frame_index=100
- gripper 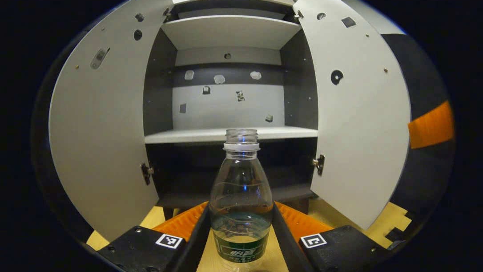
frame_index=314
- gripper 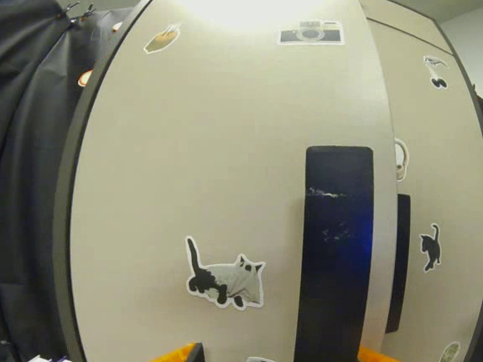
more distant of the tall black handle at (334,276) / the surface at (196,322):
the surface at (196,322)
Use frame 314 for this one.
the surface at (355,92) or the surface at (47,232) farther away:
the surface at (47,232)
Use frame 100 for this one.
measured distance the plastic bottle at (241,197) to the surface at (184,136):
10 inches
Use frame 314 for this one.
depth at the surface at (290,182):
6 inches
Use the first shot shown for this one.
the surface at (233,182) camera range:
4 inches
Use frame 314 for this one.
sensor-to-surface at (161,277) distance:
6 inches
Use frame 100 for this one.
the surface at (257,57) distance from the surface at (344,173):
25 inches
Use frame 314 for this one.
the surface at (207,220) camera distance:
6 inches
